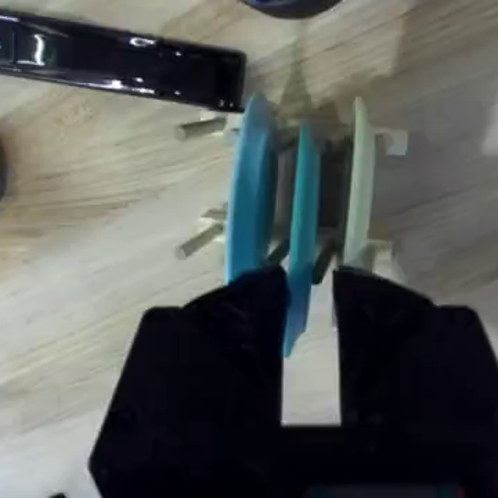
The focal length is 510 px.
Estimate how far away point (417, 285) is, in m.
0.326
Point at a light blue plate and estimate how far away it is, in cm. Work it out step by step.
Location: (252, 195)
Endpoints: (231, 187), (274, 190)
Size in pixels = √((274 − 231)² + (190 − 187)²) = 43 px
Real size ≈ 1.9 cm
Distance = focal length × real size ÷ size in pixels = 510 × 1.9 ÷ 43 = 22.5 cm
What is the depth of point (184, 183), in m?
0.341
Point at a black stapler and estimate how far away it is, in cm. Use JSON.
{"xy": [18, 43], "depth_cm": 27.9}
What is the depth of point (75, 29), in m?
0.290
